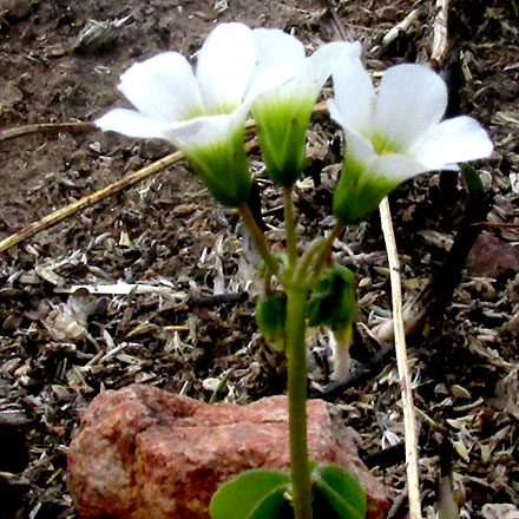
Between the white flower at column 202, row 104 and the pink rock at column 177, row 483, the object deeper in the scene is the pink rock.
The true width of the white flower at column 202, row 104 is 2 cm.
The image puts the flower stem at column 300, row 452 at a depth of 20 cm.
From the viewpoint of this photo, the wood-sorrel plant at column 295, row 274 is 19 cm away.
